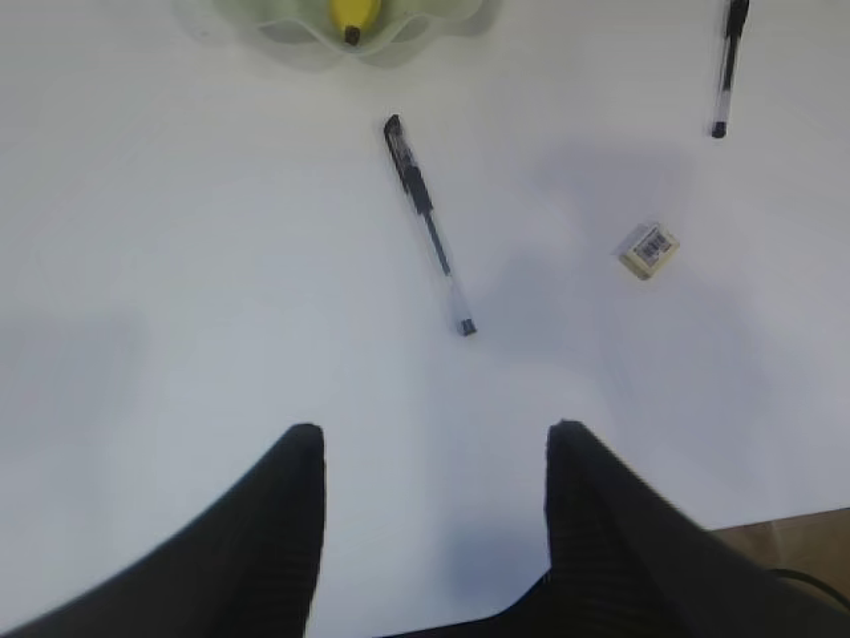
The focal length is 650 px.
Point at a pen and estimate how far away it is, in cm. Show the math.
Position in the image: (403, 156)
Endpoints: (389, 118), (468, 336)
Size in pixels = √((468 - 389)² + (336 - 118)²) = 232 px
Real size ≈ 15.0 cm
Depth = focal length × real size / size in pixels = 650 × 15.0 / 232 = 42.0 cm
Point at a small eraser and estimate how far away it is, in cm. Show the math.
Position in the image: (651, 251)
Endpoints: (631, 269), (665, 230)
Size in pixels = √((665 - 631)² + (269 - 230)²) = 52 px
Real size ≈ 3.5 cm
Depth = focal length × real size / size in pixels = 650 × 3.5 / 52 = 43.8 cm
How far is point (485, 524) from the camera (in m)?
0.38
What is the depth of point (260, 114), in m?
0.42
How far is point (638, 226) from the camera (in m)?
0.43
